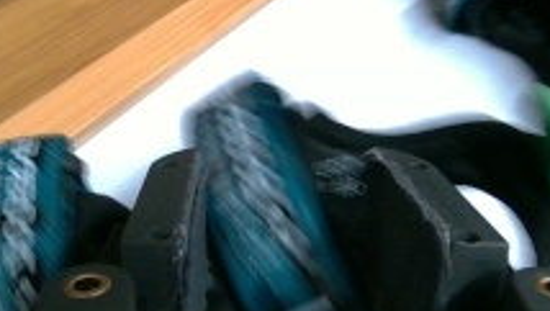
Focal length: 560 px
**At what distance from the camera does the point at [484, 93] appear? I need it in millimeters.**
270 mm

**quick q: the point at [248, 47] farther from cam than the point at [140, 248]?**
Yes

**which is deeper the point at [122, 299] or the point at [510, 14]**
The point at [510, 14]

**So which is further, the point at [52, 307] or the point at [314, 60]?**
The point at [314, 60]

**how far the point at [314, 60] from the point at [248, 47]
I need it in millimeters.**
31 mm

